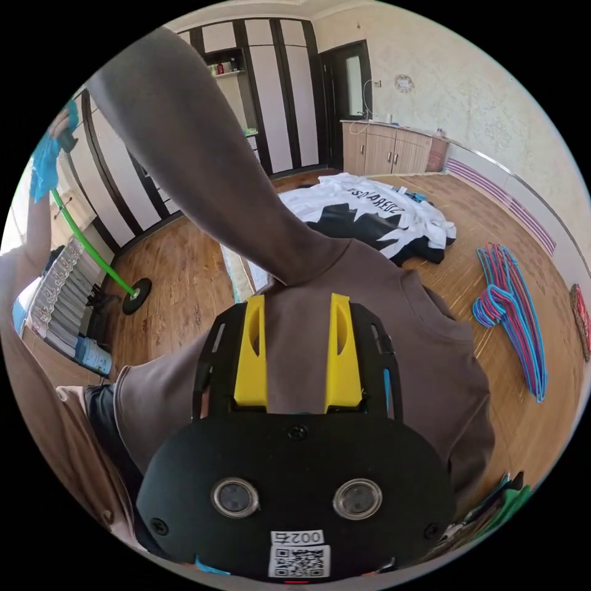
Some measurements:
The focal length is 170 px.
Camera-to-spot at pixel 433,408 range?
about 18.1 centimeters
How far away from the viewer does the spot at pixel 168,345 sit?
about 97.9 centimeters
The spot at pixel 335,150 is how far from the camera?
about 231.8 centimeters
Estimate depth: the spot at pixel 426,237.
about 38.3 centimeters
Which has the larger distance to the camera, the spot at pixel 192,315 or the spot at pixel 298,168?
the spot at pixel 298,168
is the spot at pixel 165,427 closer than 8 centimeters to the camera
Reply YES or NO.
NO
